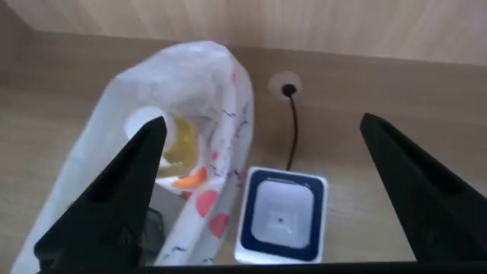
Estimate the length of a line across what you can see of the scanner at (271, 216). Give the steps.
Real size ≈ 9.3 cm
Edges: (242, 214), (324, 221)
Apparent size = √((324 - 242)² + (221 - 214)²) = 82 px
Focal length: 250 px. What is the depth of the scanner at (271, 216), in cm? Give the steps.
Depth = focal length · real size / apparent size = 250 · 9.3 / 82 = 28.4 cm
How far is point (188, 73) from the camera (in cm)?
33.3
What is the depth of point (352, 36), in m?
0.404
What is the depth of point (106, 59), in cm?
53.0
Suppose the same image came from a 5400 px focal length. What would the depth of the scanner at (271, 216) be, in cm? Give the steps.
Depth = focal length · real size / apparent size = 5400 · 9.3 / 82 = 612.4 cm
